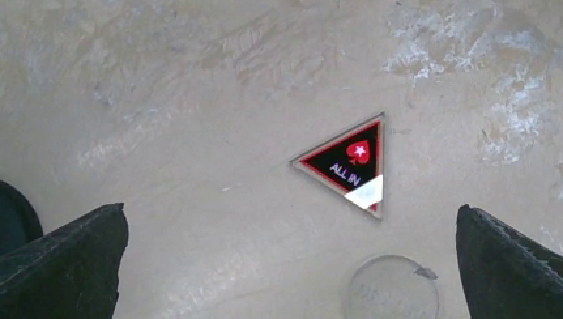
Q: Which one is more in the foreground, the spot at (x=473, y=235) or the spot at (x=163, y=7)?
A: the spot at (x=473, y=235)
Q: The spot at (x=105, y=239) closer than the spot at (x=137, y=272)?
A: yes
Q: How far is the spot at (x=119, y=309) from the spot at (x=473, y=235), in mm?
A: ~293 millimeters
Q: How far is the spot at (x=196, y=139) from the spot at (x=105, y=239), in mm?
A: ~247 millimeters
